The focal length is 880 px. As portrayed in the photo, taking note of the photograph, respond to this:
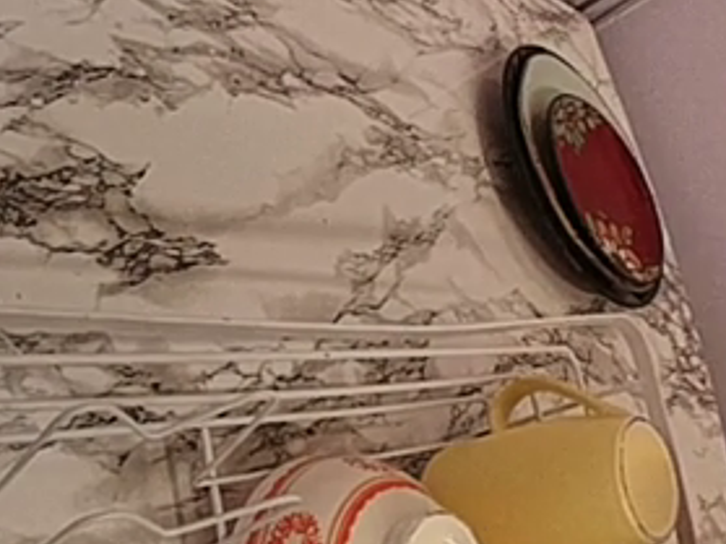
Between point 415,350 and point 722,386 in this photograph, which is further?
point 722,386

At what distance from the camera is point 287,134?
0.474 metres

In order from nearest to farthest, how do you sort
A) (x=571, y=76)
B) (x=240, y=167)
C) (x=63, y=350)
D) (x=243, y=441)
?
(x=63, y=350), (x=243, y=441), (x=240, y=167), (x=571, y=76)

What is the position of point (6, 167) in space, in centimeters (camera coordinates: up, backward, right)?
(4.3, -33.9, -14.6)

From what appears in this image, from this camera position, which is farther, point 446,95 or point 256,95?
point 446,95

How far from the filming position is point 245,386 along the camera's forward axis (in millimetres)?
389

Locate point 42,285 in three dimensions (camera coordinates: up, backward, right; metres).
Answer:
(-0.005, -0.333, -0.127)

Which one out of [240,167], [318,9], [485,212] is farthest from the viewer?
[485,212]

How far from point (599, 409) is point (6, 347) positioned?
0.261 meters

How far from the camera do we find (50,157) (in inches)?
14.04

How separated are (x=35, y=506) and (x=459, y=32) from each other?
50.0 centimetres

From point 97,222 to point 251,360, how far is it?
9.2 centimetres

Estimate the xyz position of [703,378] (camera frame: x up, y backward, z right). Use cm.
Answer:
(-9.9, -78.3, 32.2)

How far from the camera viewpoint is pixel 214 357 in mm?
375

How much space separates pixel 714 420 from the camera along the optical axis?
0.768 metres

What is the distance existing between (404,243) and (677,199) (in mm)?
470

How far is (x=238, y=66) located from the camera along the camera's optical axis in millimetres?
466

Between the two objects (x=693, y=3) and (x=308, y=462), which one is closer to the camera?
(x=308, y=462)

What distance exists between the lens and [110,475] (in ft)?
1.066

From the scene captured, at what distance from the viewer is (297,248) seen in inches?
17.59

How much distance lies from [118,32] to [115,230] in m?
0.112

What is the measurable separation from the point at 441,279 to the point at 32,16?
27.8cm

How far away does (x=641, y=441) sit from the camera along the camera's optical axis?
1.187 feet
